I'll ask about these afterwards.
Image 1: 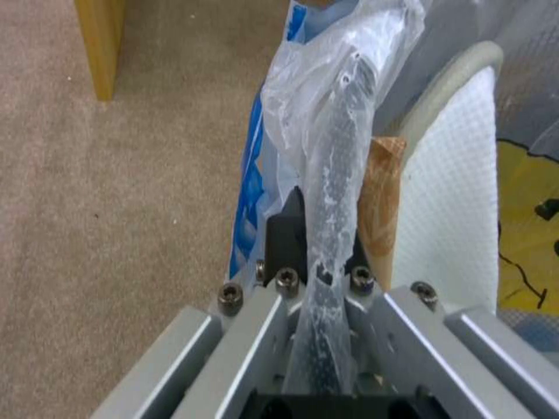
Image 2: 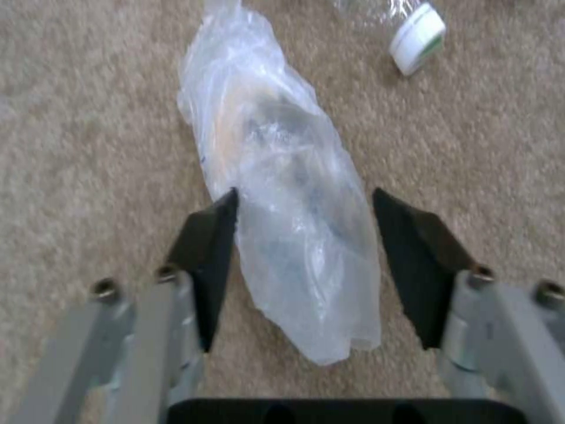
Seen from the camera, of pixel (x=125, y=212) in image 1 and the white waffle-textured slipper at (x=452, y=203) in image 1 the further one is pixel (x=125, y=212) in image 1.
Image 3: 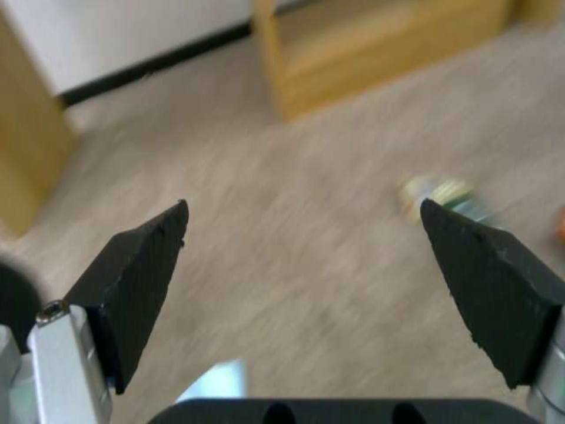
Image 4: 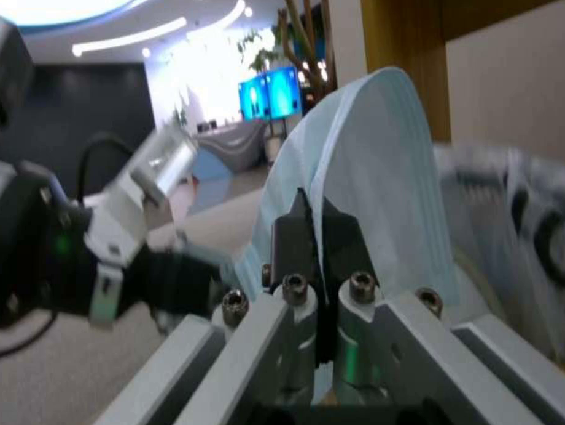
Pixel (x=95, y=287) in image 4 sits 16.8 cm from the camera.
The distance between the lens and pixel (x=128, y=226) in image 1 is 42.2 cm.
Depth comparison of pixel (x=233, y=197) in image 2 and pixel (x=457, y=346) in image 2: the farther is pixel (x=233, y=197) in image 2.
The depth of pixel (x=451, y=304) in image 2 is 8.3 cm.
